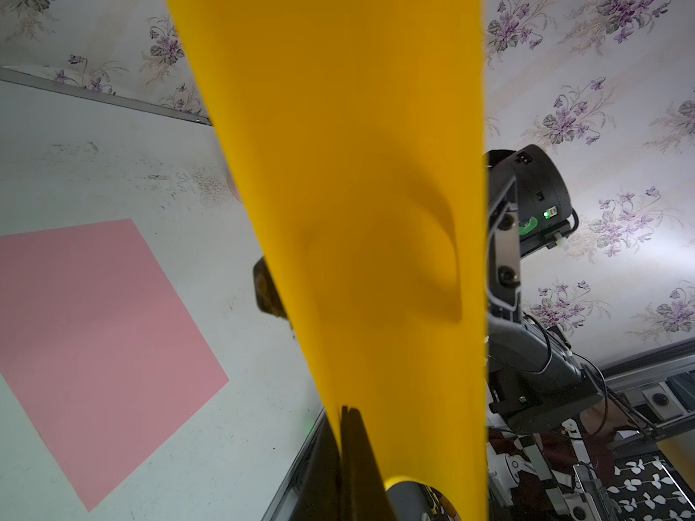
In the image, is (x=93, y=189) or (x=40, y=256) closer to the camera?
(x=40, y=256)

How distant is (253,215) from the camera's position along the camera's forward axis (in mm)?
76

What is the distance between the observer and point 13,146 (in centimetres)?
38.5

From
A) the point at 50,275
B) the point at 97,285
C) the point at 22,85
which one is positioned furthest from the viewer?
the point at 22,85

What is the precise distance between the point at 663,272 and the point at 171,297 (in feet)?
3.095

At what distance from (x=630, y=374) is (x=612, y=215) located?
0.321m

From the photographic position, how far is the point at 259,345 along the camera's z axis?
569mm

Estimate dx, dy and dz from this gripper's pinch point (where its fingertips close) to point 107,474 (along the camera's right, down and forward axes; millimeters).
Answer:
(-262, 170, 223)

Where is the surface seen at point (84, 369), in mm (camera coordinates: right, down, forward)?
(-310, 120, 343)

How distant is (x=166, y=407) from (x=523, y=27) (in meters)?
0.901

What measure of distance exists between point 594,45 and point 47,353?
3.229 ft

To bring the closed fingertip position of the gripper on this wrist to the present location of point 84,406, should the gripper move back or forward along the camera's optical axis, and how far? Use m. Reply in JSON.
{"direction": "forward", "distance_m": 0.232}

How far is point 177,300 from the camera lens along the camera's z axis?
47.4cm

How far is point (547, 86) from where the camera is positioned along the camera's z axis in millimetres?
607

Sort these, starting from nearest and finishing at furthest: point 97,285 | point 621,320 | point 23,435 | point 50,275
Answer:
point 23,435
point 50,275
point 97,285
point 621,320

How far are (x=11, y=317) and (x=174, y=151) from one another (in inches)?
16.52

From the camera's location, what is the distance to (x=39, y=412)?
0.298m

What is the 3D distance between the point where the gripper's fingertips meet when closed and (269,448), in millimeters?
480

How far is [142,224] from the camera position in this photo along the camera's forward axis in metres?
0.486

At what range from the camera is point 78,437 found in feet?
1.026

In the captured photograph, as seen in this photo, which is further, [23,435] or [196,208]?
[196,208]

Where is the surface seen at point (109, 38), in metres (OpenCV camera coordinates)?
(-0.420, -0.367, 0.504)

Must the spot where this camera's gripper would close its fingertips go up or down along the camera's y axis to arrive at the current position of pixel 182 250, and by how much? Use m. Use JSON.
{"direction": "up", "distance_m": 0.067}

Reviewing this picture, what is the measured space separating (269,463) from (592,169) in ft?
2.670

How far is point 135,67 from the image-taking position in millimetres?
575

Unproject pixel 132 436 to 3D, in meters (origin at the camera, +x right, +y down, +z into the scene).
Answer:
(-0.258, 0.199, 0.350)
